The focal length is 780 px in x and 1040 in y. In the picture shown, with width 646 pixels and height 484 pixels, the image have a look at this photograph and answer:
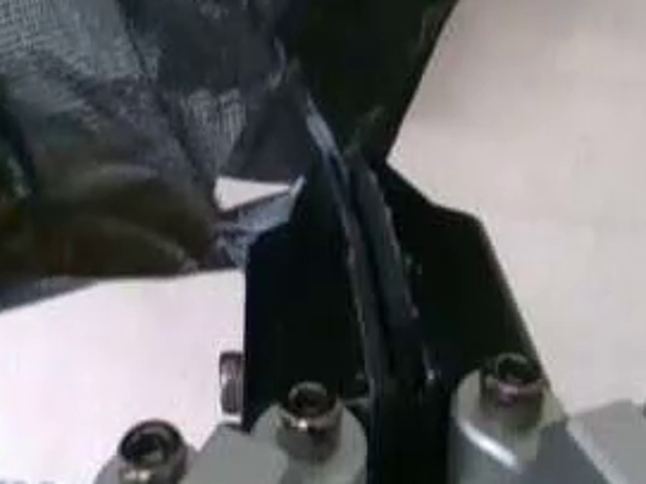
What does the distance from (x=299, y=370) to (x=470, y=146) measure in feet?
1.105

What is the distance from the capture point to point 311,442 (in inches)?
3.44

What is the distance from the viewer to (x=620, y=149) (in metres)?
0.431

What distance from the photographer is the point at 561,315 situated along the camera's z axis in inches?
21.08

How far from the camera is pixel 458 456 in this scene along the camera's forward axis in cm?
9.6

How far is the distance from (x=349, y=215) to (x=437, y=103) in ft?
0.938

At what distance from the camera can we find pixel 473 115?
40.8 centimetres

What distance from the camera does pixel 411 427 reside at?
101 millimetres

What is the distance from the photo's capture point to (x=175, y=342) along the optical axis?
20.88 inches

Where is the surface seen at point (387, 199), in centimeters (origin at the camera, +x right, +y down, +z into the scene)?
(1.0, -0.5, 12.8)

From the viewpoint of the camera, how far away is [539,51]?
38.3cm

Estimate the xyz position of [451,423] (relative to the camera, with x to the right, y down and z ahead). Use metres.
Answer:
(0.015, 0.016, 0.096)

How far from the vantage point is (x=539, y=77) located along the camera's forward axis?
1.293 feet

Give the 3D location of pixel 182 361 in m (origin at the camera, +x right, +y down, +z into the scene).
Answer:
(-0.102, 0.063, 0.549)
